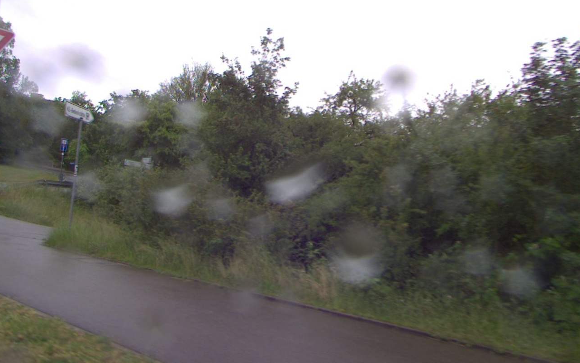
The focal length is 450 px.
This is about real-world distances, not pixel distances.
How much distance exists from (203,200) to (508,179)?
5.70 metres

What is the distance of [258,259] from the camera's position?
846cm

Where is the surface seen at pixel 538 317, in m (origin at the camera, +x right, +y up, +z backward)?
(3.46, -1.83, -6.25)

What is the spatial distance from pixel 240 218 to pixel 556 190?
5.61 meters

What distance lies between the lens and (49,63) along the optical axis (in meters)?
6.49

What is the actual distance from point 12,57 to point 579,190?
865 centimetres

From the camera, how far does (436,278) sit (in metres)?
7.21

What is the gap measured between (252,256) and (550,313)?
16.2 feet

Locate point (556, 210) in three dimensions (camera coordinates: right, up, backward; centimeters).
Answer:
(418, -44, -716)

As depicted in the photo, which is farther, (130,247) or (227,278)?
(130,247)

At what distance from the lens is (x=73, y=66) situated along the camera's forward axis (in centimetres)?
662

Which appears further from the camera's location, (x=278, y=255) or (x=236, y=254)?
(x=278, y=255)

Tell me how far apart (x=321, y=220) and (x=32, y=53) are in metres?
6.18

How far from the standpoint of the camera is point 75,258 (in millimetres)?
8989

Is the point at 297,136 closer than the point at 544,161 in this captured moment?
No

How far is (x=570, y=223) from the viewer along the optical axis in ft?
22.7

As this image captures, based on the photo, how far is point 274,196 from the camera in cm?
1109

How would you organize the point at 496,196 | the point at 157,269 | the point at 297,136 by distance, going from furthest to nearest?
the point at 297,136
the point at 157,269
the point at 496,196

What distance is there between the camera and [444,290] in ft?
22.9

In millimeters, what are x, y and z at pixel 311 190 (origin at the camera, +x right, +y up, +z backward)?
(554, -232, -11548)

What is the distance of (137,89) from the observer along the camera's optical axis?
26.9 metres

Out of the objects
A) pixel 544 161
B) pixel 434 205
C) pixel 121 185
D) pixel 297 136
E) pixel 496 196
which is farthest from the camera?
pixel 297 136

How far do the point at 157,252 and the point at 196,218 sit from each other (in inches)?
42.6
